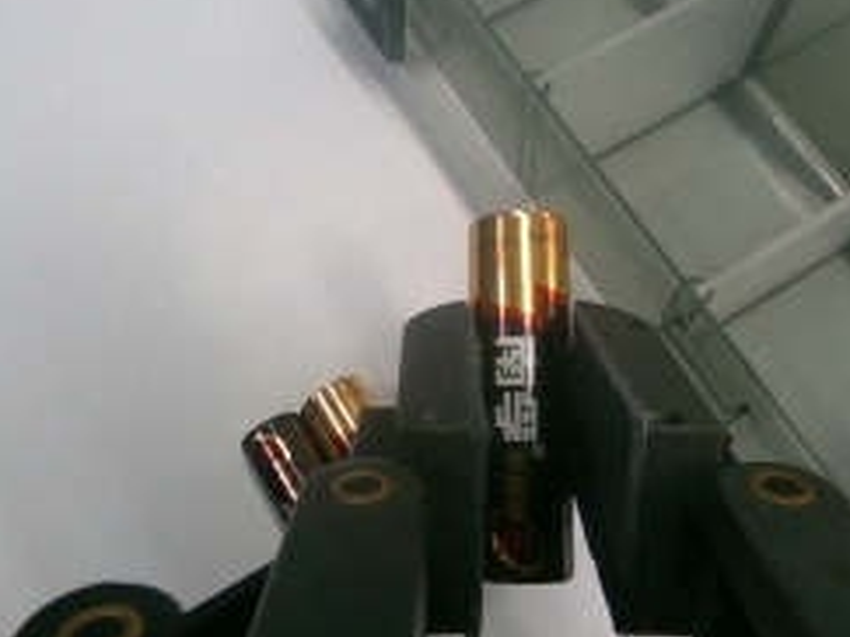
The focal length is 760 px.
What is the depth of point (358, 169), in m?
0.185
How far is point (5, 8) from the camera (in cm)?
20.7
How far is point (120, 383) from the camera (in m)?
0.172
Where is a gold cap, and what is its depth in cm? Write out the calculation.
Location: (519, 250)
Endpoints: (470, 266), (568, 266)
Size in the image = 568 - 470 = 98 px
Physical size ≈ 1.3 cm
Distance from the camera = focal length × physical size / size in the image = 760 × 1.3 / 98 = 10.1 cm
